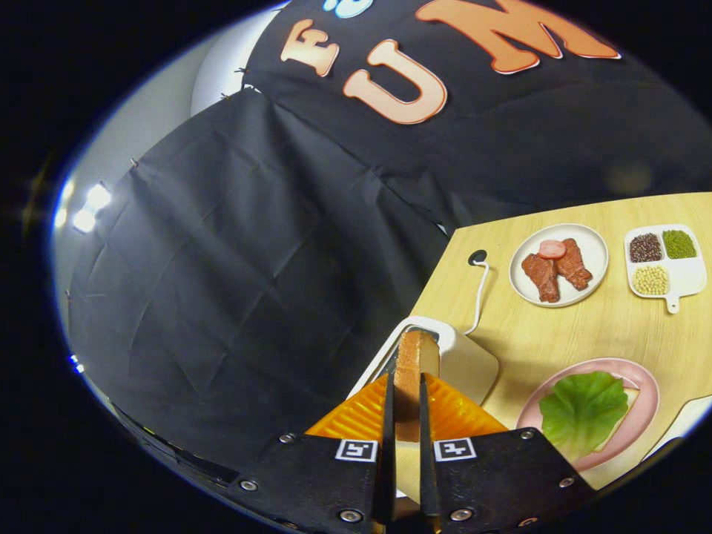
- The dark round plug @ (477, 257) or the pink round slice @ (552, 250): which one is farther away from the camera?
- the dark round plug
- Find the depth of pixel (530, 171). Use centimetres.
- approximately 50.8 centimetres
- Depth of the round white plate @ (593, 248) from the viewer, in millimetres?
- approximately 282 millimetres
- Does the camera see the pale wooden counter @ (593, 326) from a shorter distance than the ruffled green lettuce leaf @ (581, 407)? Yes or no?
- no
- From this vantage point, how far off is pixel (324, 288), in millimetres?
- approximately 961 millimetres
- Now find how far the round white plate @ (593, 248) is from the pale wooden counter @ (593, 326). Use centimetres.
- approximately 18.0 centimetres
